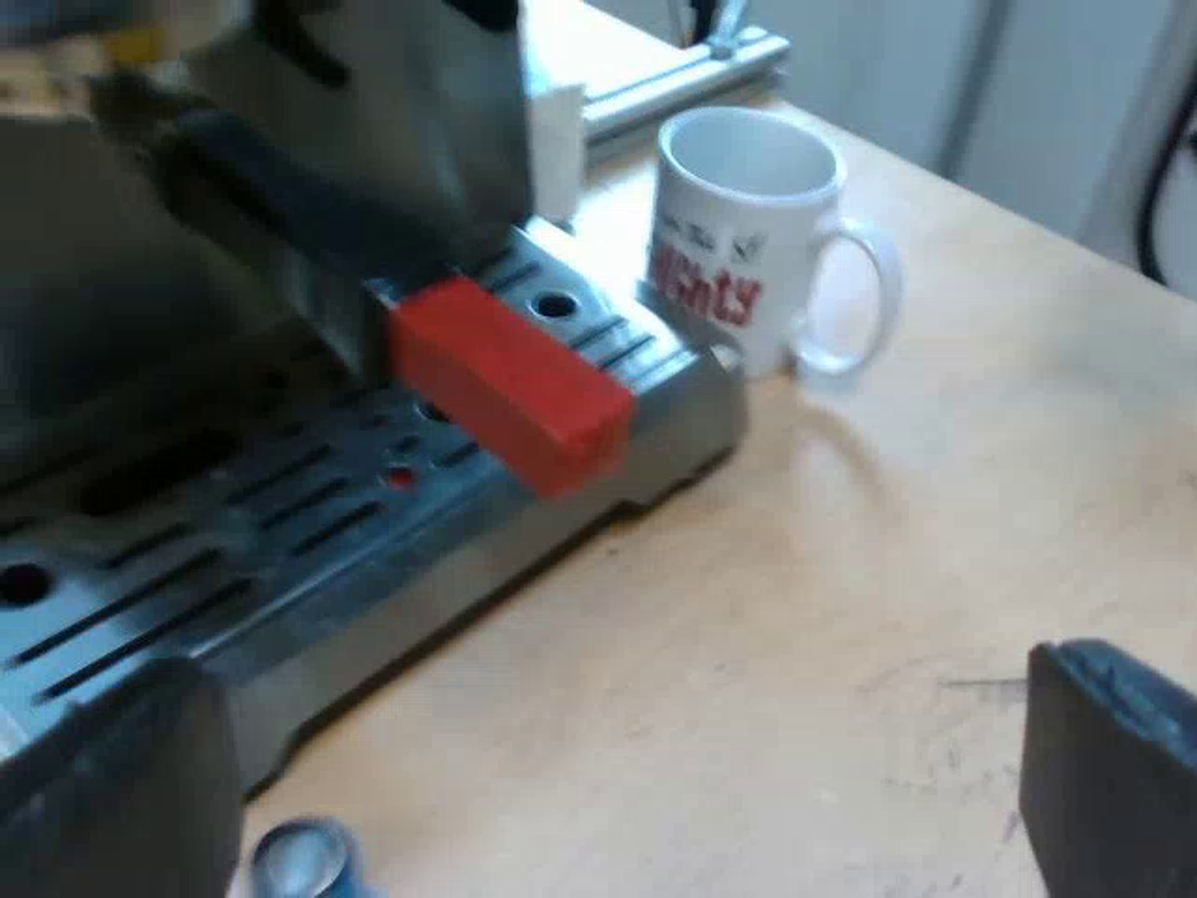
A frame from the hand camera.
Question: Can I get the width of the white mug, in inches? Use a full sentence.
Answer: The width across the white mug works out to 4.1 inches.

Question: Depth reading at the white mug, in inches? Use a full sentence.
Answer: In camera coordinates, the white mug has a depth of 21.0 inches.

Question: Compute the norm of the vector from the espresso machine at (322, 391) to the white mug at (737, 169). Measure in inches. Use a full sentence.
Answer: The white mug at (737, 169) lies at a distance from the espresso machine at (322, 391) of about 9.3 inches.

